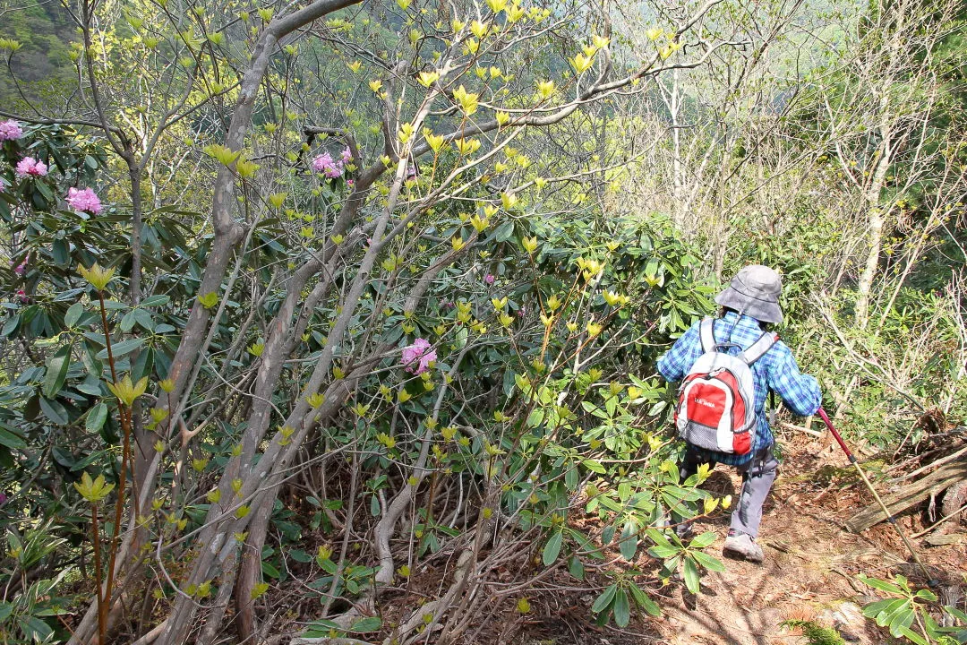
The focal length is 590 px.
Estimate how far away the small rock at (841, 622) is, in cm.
252.7
